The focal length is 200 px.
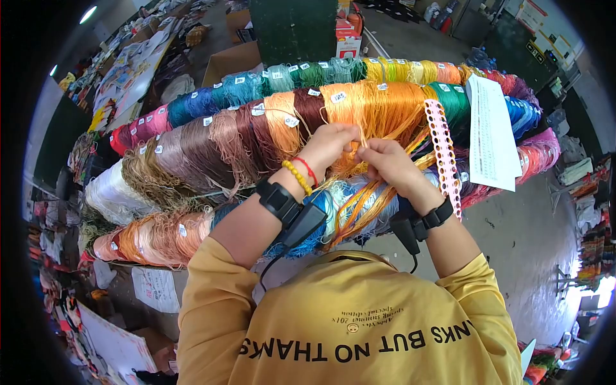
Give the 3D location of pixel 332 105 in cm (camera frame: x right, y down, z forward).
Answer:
(1.5, -16.2, 32.2)

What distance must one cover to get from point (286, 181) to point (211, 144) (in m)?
0.191

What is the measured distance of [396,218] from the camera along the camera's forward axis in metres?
0.278

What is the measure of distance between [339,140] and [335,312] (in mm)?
224

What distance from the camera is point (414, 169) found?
0.259 meters

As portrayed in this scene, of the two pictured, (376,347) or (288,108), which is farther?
(288,108)

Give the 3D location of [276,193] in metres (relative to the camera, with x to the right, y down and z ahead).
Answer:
(-0.061, -0.005, 0.248)

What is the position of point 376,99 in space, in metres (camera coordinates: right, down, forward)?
(0.101, -0.188, 0.337)

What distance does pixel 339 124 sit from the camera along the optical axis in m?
0.305

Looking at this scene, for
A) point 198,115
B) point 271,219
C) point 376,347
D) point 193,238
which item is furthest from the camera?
point 198,115

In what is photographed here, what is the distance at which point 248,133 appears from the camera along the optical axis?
33.1 cm

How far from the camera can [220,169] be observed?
382 millimetres

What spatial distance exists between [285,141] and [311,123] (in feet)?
0.209

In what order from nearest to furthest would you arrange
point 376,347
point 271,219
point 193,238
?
point 376,347, point 271,219, point 193,238

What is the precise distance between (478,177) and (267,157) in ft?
1.586

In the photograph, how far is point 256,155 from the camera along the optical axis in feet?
1.327

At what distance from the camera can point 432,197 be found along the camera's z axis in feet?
0.815

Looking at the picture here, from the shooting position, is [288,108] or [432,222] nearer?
[432,222]

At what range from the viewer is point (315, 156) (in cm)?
26.1

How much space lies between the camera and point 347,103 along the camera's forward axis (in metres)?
0.322

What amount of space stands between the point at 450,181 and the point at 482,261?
19.2 centimetres

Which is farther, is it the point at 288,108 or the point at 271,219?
the point at 288,108

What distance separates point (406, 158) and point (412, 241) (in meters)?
0.124
